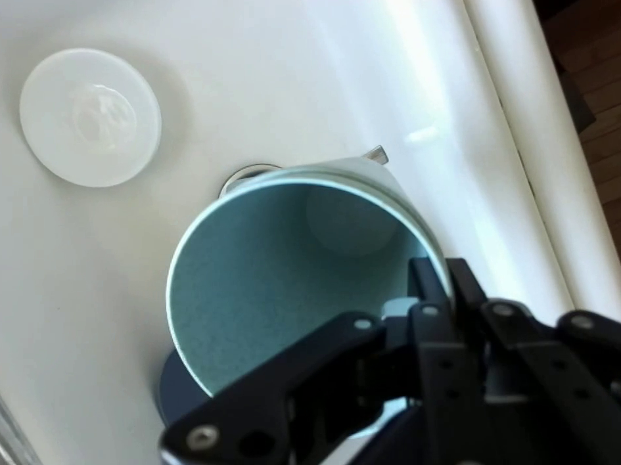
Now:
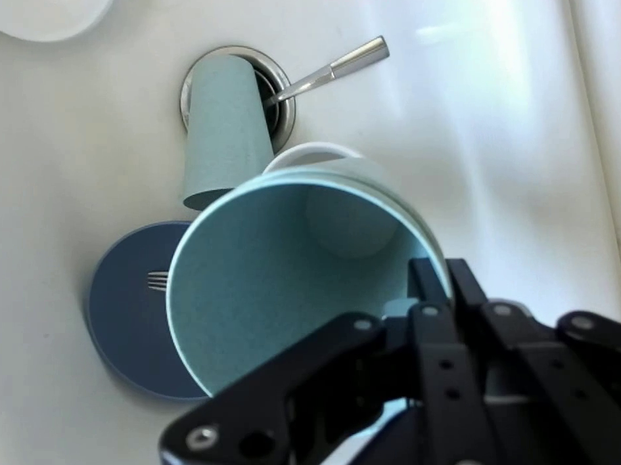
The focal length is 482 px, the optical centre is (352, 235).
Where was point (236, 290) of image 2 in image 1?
moved
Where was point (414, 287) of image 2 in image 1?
on the gripper
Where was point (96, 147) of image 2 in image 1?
[151, 257]
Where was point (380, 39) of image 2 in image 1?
[379, 147]
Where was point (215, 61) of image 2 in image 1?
[242, 180]
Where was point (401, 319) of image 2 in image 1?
on the gripper
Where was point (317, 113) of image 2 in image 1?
hidden
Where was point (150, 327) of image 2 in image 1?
hidden
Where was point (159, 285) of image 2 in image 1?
hidden
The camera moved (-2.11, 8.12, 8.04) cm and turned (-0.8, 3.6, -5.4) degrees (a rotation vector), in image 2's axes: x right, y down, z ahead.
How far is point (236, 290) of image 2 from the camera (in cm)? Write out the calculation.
Same point in image 1: it moved, so can't triangulate
Depth ≈ 19.3 cm
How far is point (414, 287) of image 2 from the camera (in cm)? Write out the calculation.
Same point in image 1: it moves with the camera, so can't triangulate
Depth ≈ 15.4 cm
